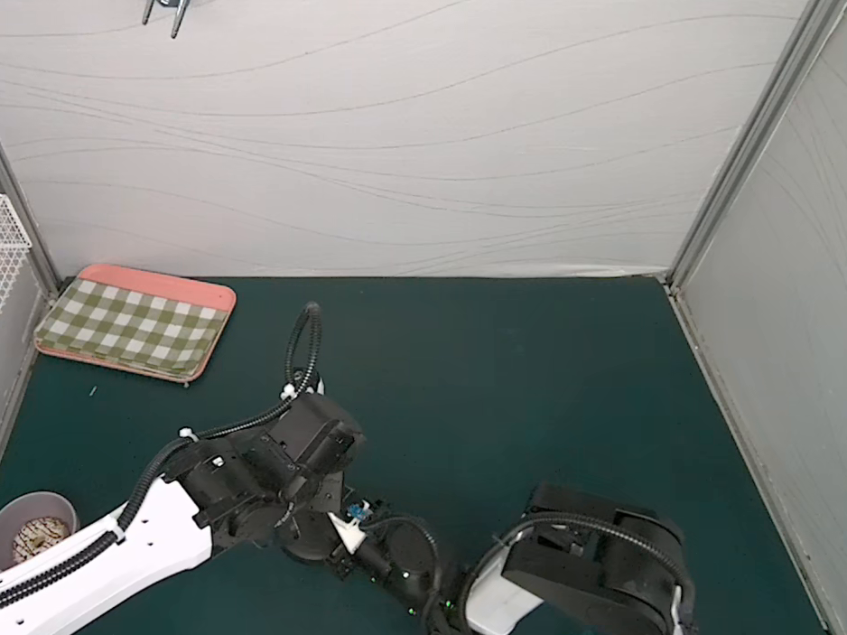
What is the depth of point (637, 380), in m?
1.090
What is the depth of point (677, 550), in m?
0.537
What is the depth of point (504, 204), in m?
1.163
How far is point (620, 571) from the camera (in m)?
0.519
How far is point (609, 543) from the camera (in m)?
0.542
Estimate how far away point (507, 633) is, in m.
0.685
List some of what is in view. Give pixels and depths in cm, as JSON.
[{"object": "pink plastic tray", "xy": [134, 281], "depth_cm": 123.2}, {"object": "green white checkered cloth", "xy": [114, 325], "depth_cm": 116.2}]
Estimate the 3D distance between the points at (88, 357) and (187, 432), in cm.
61.6
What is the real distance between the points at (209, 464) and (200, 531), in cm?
5.8
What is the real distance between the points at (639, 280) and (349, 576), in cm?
81.7
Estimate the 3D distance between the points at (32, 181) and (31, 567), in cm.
82.2
